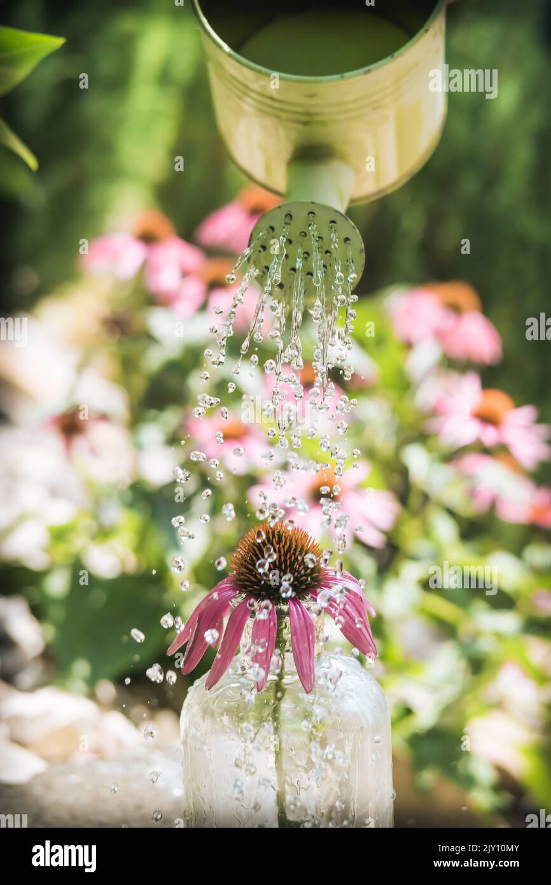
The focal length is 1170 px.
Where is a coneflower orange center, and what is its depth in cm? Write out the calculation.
Location: (277, 560)
Opposite edges: (231, 562), (319, 558)
Span in pixels = √((319 − 231)² + (562 − 558)²) = 88 px
Physical span ≈ 3.3 cm
Depth = focal length × physical span / span in pixels = 1170 × 3.3 / 88 = 43.9 cm
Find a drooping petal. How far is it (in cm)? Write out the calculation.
Location: (303, 642)
Opposite edges: (295, 598), (308, 693)
Span in pixels = √((308 − 295)² + (693 − 598)²) = 96 px
Physical span ≈ 3.5 cm
Depth = focal length × physical span / span in pixels = 1170 × 3.5 / 96 = 42.7 cm
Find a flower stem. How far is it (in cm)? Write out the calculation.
Location: (278, 730)
Opposite edges: (279, 621), (281, 828)
Span in pixels = √((281 − 279)² + (828 − 621)²) = 207 px
Physical span ≈ 7.8 cm
Depth = focal length × physical span / span in pixels = 1170 × 7.8 / 207 = 44.1 cm
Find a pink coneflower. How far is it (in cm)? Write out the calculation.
Location: (275, 605)
Opposite edges: (169, 648), (355, 579)
Span in pixels = √((355 − 169)² + (648 − 579)²) = 198 px
Physical span ≈ 7.5 cm
Depth = focal length × physical span / span in pixels = 1170 × 7.5 / 198 = 44.3 cm
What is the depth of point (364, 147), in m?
0.502
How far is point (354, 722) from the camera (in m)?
0.447
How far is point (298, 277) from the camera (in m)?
0.484
